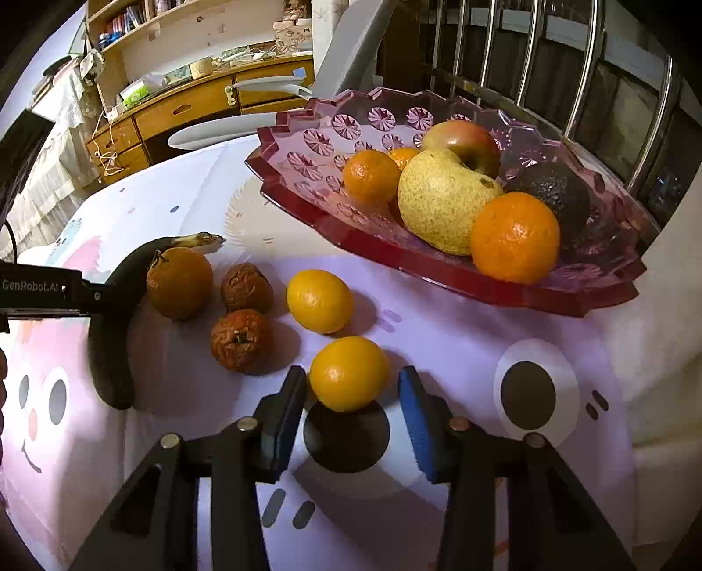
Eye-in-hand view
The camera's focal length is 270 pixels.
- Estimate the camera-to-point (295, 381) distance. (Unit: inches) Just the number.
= 4.0
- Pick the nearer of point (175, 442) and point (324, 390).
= point (175, 442)
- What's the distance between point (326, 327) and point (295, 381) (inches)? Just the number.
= 1.4
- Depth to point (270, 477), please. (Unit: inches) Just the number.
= 2.5
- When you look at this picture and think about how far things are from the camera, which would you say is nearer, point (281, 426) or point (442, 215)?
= point (281, 426)
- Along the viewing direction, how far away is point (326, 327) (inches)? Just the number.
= 5.1
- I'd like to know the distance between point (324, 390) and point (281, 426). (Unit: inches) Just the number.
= 1.3
